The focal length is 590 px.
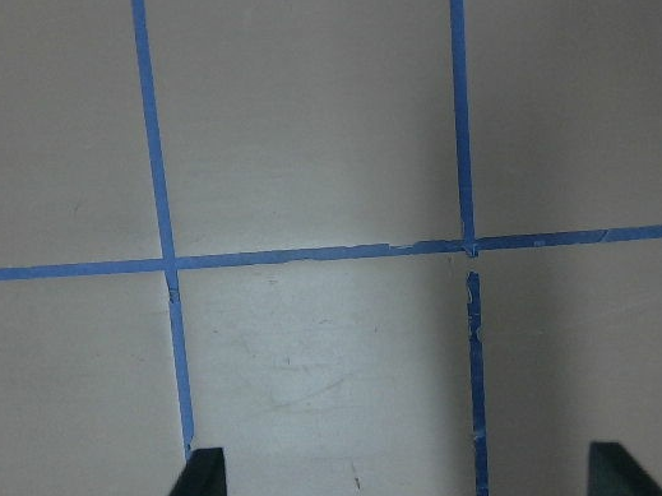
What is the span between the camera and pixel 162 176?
477 mm

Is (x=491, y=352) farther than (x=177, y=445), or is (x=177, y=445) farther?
(x=177, y=445)

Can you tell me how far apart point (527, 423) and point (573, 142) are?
9.00 inches

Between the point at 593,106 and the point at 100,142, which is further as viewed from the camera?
the point at 100,142

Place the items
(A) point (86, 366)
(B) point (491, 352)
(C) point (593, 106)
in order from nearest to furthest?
(C) point (593, 106), (B) point (491, 352), (A) point (86, 366)

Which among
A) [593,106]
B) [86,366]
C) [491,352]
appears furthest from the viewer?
[86,366]

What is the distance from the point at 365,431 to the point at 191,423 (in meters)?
0.146

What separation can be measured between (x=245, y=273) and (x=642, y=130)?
1.073ft

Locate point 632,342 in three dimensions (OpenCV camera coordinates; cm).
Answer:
(23.9, 7.5, 46.1)

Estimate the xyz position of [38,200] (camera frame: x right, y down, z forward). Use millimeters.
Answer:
(-236, -38, 489)

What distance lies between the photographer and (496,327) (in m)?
0.469

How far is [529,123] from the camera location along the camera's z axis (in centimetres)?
44.5

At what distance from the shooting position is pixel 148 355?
19.65 inches

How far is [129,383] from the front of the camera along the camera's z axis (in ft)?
1.654

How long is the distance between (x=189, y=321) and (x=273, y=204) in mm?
120

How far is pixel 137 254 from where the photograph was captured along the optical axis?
48.8cm

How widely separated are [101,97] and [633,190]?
420 millimetres

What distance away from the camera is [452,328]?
1.550 feet

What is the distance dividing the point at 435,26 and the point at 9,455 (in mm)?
504

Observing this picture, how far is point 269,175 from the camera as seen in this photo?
469 mm

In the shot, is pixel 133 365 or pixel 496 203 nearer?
pixel 496 203

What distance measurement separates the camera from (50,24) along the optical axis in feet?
1.537

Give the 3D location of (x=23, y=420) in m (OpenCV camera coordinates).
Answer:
(-0.262, 0.147, 0.517)
